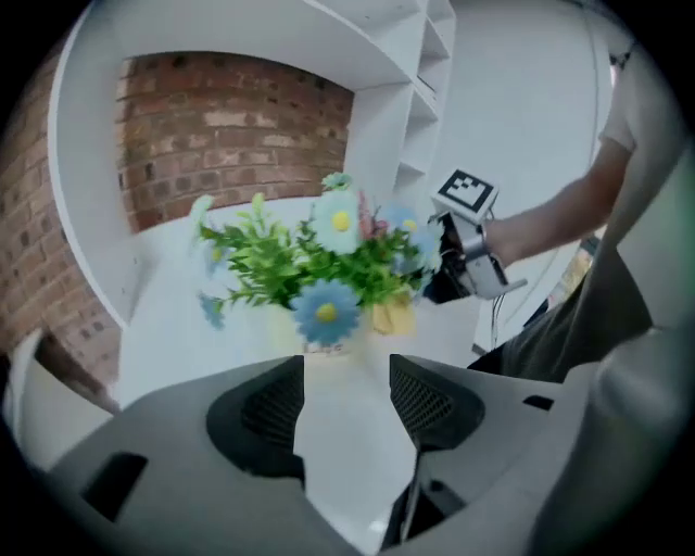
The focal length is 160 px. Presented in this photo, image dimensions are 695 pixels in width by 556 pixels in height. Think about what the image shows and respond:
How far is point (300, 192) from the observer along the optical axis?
58.9 centimetres

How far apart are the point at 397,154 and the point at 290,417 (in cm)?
59.6

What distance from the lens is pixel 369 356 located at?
193mm

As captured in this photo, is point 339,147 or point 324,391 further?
point 339,147

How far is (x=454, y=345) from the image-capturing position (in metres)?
0.22

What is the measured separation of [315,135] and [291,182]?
8.08 inches

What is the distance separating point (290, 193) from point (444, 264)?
1.900 feet

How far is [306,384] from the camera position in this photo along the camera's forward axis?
156 mm

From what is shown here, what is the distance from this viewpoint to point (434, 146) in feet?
1.72

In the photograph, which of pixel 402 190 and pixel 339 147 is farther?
pixel 402 190

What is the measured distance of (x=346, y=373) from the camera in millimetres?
173

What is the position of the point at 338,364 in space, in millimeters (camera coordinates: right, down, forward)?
(-12, 105, 181)

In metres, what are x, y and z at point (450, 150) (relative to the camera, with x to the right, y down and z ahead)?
(0.408, -0.503, 0.498)

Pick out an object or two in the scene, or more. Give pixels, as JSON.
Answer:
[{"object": "flower pot", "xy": [325, 345]}]

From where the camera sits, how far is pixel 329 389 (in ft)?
0.51

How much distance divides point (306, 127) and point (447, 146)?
1.798 ft

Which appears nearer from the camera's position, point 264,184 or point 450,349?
point 450,349

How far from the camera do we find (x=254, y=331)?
195mm
